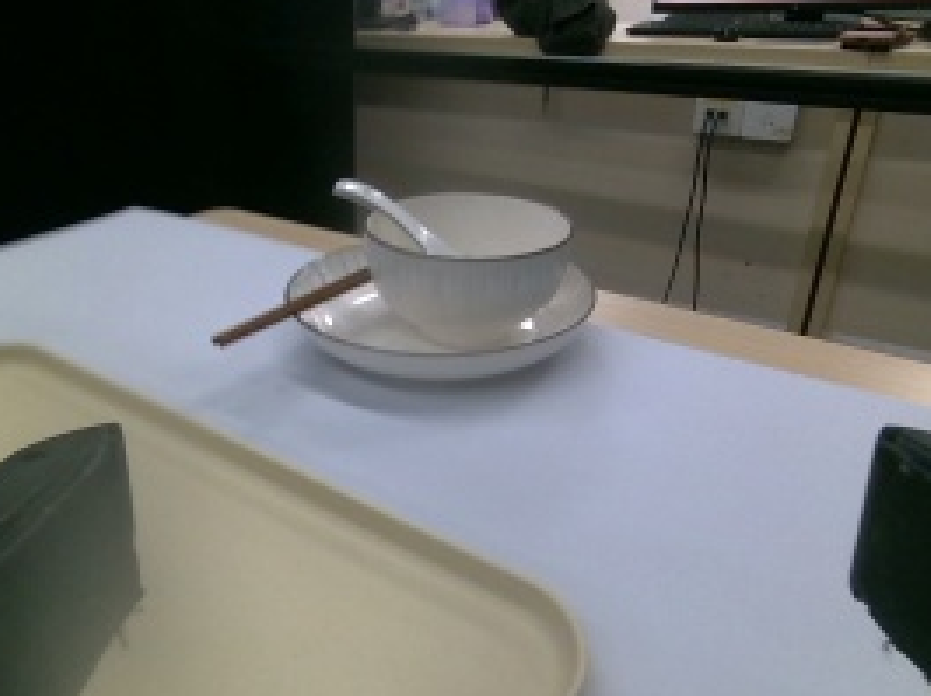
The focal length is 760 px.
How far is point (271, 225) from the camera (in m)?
0.721
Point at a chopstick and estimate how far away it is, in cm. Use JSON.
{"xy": [337, 288], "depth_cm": 43.6}
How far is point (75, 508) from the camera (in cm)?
7.4
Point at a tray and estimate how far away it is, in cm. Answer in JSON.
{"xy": [337, 680], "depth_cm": 23.7}
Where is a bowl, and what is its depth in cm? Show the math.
Position in the image: (467, 299)
Edges: (372, 271), (565, 271)
Size in pixels = 565 - 372 = 193 px
Real size ≈ 10.0 cm
Depth = focal length · real size / size in pixels = 760 · 10.0 / 193 = 39.4 cm
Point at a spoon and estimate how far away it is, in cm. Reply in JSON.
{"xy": [355, 190], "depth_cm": 43.7}
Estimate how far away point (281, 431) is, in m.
0.370
